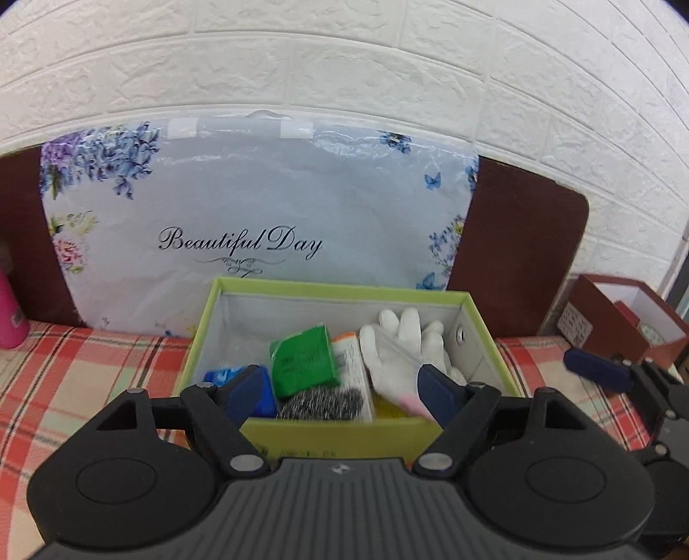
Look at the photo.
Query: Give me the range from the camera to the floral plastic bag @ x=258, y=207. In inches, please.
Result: About 11.4 inches
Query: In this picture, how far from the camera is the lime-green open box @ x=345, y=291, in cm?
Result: About 32.9 centimeters
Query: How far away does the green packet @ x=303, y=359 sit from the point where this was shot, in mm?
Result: About 286 millimeters
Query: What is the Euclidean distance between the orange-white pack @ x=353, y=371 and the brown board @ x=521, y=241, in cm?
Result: About 25.9 centimeters
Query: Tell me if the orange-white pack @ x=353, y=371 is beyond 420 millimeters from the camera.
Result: No
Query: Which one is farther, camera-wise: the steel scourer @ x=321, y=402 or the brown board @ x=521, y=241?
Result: The brown board
